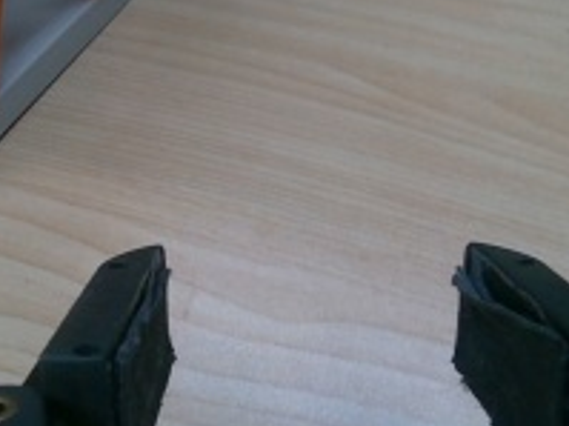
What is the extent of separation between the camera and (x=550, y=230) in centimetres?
18.9

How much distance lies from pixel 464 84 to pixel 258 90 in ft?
0.250

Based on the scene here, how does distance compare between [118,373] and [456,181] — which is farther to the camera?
[456,181]

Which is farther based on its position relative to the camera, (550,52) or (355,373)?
(550,52)

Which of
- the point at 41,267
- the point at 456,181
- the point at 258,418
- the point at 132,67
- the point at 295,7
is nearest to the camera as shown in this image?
the point at 258,418

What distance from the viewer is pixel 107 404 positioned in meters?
0.063

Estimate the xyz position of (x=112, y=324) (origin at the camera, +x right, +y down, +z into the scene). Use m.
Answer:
(-0.019, 0.013, 0.069)

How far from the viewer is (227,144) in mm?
212

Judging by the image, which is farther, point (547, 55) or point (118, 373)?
point (547, 55)

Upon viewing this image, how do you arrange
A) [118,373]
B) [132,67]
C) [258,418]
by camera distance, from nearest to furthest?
[118,373], [258,418], [132,67]

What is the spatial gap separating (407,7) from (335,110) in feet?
0.245

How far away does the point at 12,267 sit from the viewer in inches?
6.94

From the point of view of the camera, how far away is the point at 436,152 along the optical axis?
0.210 meters

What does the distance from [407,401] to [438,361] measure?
0.014 meters

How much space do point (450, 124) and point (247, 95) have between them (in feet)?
0.238

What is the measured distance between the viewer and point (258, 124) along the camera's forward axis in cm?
21.9

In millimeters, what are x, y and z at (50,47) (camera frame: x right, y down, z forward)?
(-86, -60, 227)

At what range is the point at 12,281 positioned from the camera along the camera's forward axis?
0.173 meters

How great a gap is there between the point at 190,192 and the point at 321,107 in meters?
0.060

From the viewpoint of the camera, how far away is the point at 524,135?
0.217 meters

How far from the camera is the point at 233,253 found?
0.595 ft

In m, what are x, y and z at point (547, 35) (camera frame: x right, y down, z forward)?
(0.105, -0.071, 0.256)

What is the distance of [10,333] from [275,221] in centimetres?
8.1
